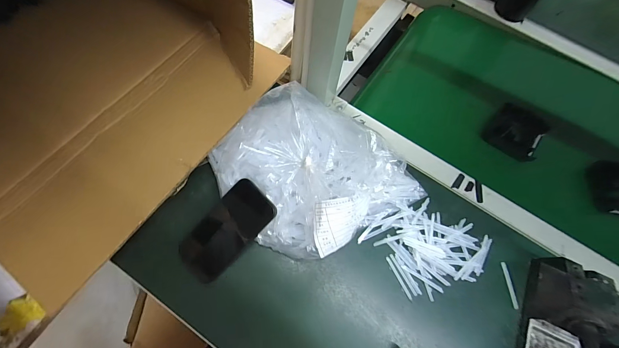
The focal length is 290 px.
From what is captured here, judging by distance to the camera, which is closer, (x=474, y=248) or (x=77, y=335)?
(x=474, y=248)

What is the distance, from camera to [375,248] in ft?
1.428

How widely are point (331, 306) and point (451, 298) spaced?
17.6 centimetres

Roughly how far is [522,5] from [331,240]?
65.3 centimetres

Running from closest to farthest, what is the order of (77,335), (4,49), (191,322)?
(191,322) < (4,49) < (77,335)

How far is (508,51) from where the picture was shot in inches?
33.18

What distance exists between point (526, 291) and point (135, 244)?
57.4 centimetres

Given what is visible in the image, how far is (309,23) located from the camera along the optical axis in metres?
0.388

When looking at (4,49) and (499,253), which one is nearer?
(499,253)

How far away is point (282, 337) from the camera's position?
1.311 feet

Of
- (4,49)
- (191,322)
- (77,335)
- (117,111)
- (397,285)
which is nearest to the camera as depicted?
(191,322)

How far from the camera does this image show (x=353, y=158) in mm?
456

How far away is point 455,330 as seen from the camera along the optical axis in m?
0.405

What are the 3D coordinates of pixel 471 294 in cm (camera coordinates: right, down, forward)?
(23.9, 17.9, 42.2)

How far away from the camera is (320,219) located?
1.176 ft

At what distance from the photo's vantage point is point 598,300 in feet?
1.155

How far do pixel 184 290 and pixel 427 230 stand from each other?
1.182 ft

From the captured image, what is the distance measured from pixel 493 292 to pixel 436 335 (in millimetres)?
109

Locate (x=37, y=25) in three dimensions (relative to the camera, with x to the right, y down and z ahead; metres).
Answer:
(-0.527, -0.287, 0.555)

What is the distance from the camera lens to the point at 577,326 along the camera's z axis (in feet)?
1.174

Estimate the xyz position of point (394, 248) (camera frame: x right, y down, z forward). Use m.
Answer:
(0.130, 0.115, 0.435)

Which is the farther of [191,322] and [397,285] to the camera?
[397,285]

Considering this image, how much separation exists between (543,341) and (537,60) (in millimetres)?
694
